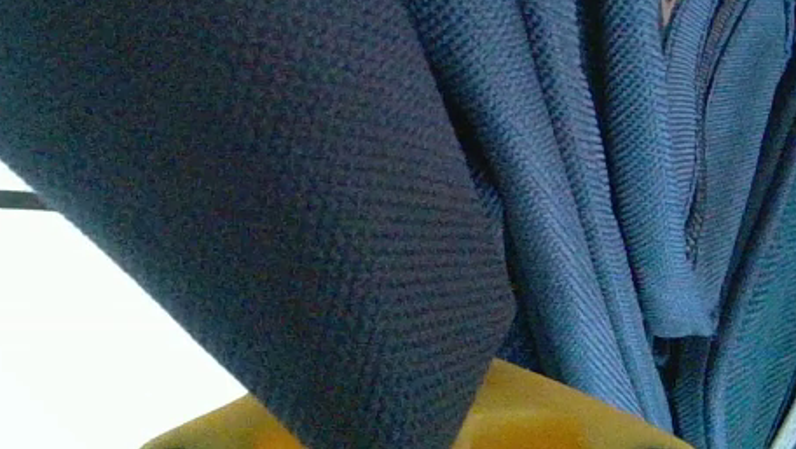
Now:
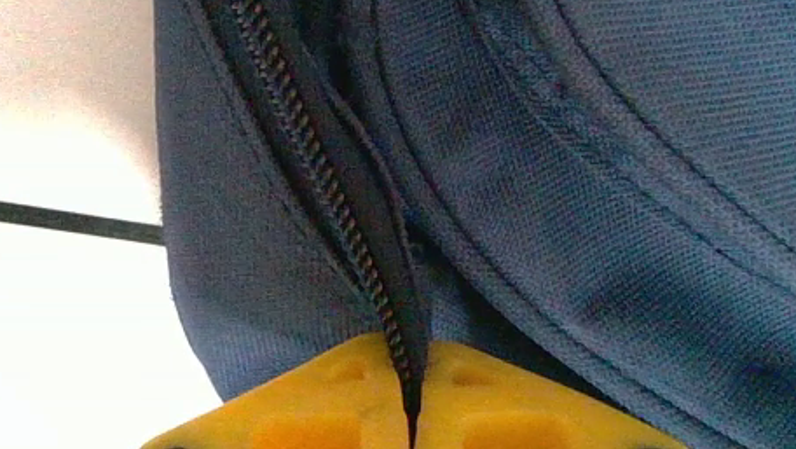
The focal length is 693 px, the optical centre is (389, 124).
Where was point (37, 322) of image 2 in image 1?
out of view
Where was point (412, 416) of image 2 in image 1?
on the gripper
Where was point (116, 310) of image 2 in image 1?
out of view
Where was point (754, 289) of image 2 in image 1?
out of view
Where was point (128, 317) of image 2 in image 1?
out of view
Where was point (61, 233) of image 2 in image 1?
out of view
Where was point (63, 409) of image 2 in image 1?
out of view
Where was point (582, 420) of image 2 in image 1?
on the gripper
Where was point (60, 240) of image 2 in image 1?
out of view
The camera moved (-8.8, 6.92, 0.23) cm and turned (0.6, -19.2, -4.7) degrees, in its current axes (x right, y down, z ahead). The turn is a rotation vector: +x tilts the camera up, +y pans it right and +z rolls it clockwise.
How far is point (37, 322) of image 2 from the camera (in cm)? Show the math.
Match in image 1: out of view, so can't triangulate
Depth ≈ 12.9 cm
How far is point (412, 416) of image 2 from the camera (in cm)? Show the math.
Match in image 1: it moves with the camera, so can't triangulate
Depth ≈ 7.2 cm
